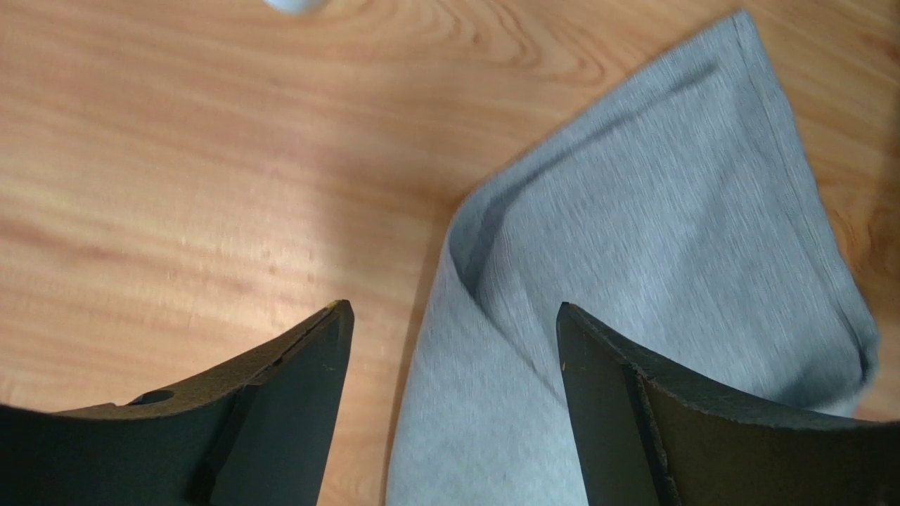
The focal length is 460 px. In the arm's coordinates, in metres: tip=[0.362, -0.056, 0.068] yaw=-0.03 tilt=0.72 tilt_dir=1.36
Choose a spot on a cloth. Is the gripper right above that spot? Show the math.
Cloth: at (655, 211)
Where the gripper would land: (435, 280)
Error right in the picture ≈ 0.102 m
Error up in the picture ≈ 0.031 m
Picture right, in the arm's axes = (cos(yaw), sin(yaw)) = (cos(-0.03), sin(-0.03)) = (1.000, -0.030)
Picture up, in the arm's axes = (-sin(yaw), cos(yaw)) = (0.030, 1.000)
Move = error right · picture right + error up · picture up = 0.102 · (1.000, -0.030) + 0.031 · (0.030, 1.000) = (0.103, 0.028) m
Target = tip + move = (0.362, -0.056) + (0.103, 0.028) = (0.465, -0.028) m
Distance to move = √(0.103² + 0.028²) = 0.107 m
Lined up (within 0.02 m)? 0.107 ≥ 0.02, so no
